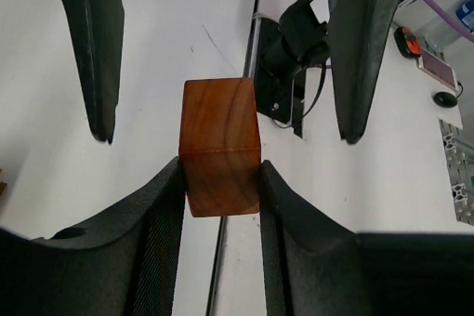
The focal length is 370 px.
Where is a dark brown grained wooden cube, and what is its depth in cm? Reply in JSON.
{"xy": [220, 140], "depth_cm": 13.3}
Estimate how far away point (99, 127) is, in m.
0.125
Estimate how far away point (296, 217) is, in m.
0.087
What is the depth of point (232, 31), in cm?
61.4
